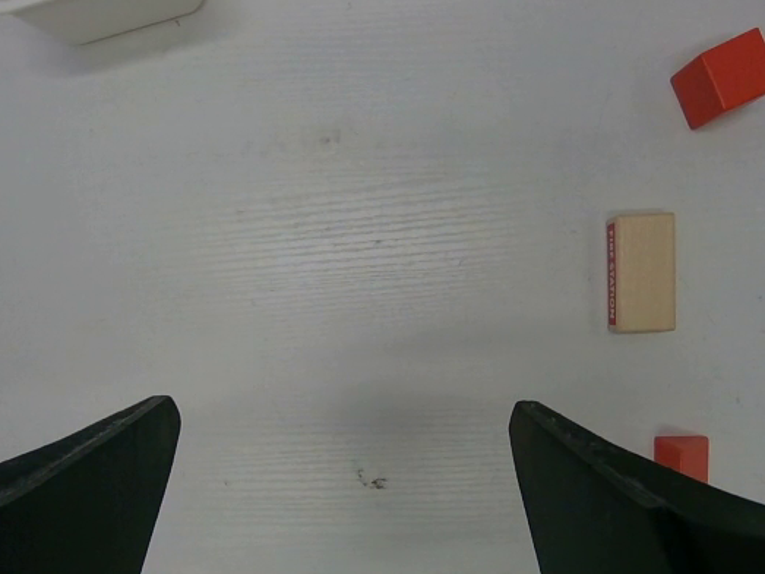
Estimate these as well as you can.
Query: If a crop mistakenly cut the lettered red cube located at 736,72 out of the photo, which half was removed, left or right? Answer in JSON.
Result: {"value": "right"}
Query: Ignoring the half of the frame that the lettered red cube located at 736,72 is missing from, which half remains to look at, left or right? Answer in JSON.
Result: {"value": "right"}
